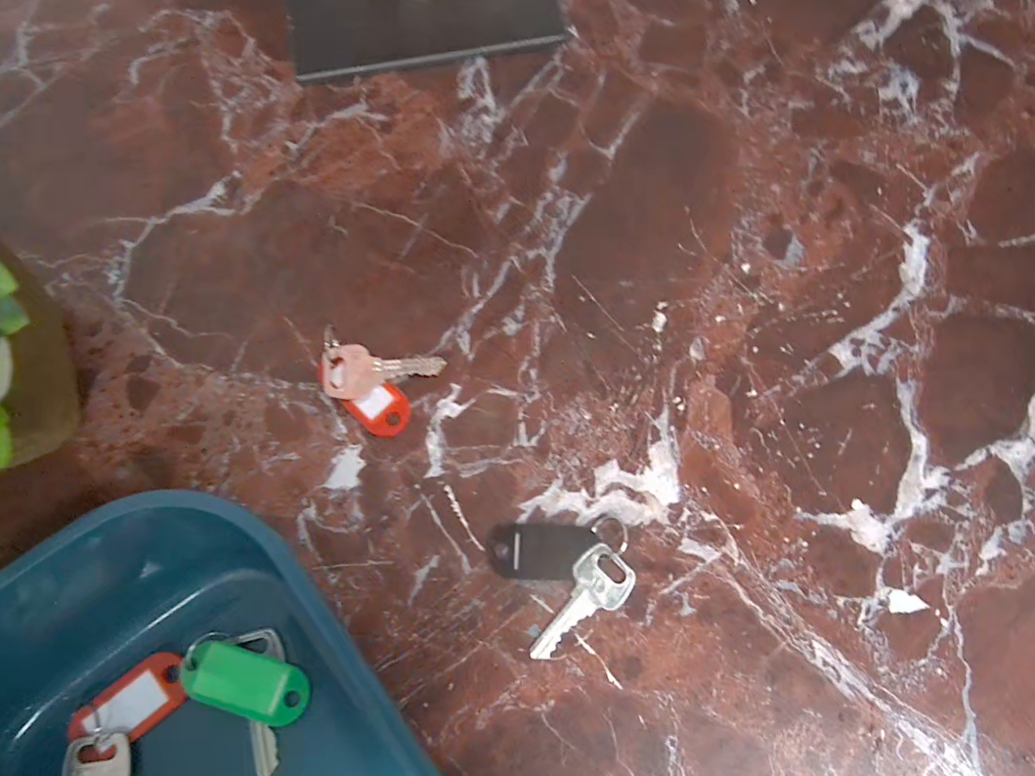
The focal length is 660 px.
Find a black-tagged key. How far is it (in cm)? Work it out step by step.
Location: (530, 549)
Endpoints: (489, 549), (584, 553)
Apparent size = √((584 − 489)² + (553 − 549)²) = 95 px
Real size ≈ 4.0 cm
Depth = focal length × real size / apparent size = 660 × 4.0 / 95 = 27.8 cm
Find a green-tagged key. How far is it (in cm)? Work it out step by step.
Location: (237, 680)
Endpoints: (183, 660), (308, 705)
Apparent size = √((308 − 183)² + (705 − 660)²) = 133 px
Real size ≈ 5.0 cm
Depth = focal length × real size / apparent size = 660 × 5.0 / 133 = 24.8 cm
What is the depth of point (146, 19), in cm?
34.6
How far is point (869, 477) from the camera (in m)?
0.30
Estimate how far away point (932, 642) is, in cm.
27.9
